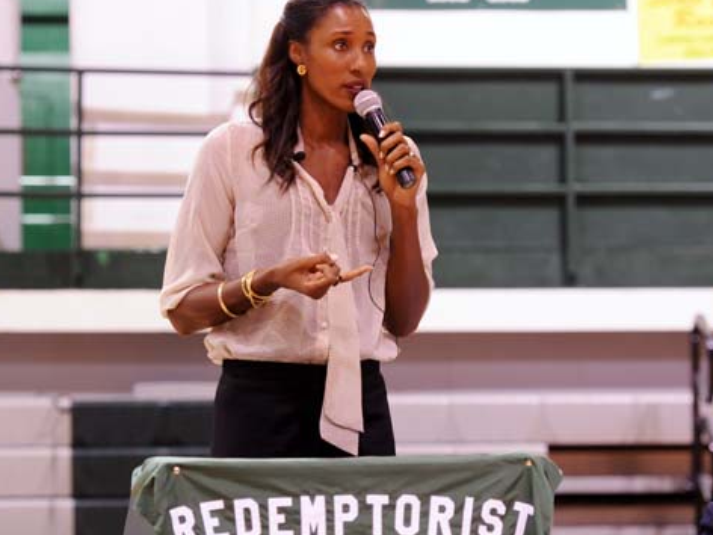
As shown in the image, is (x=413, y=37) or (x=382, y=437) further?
(x=413, y=37)

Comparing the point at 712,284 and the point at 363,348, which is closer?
the point at 363,348

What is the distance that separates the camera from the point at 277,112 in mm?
5249

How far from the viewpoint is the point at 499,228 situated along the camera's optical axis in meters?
14.6

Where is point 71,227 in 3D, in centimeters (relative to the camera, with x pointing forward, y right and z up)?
(1567, -153, 21)

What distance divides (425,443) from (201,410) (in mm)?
1025

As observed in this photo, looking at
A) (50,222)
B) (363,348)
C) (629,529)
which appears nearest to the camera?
(363,348)

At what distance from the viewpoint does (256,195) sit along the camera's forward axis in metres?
5.11

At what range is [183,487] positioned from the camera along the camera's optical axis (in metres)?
4.59

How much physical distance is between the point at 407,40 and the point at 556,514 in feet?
9.99

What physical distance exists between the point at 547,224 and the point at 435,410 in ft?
5.76

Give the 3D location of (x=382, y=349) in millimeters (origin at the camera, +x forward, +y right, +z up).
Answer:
(5200, 47, -146)

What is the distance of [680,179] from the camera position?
14.6m

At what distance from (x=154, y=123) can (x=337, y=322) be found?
9.98 meters

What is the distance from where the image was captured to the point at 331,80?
16.6 ft

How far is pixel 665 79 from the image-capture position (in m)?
14.8

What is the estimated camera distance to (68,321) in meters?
13.6

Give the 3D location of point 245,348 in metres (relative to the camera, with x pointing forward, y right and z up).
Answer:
(5.02, -0.19, -0.14)

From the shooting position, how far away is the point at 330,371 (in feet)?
16.1

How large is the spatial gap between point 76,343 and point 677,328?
9.44 ft

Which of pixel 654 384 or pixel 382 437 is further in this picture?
pixel 654 384

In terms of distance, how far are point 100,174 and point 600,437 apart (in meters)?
3.15

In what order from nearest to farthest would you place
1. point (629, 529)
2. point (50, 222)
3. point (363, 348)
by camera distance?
point (363, 348), point (629, 529), point (50, 222)
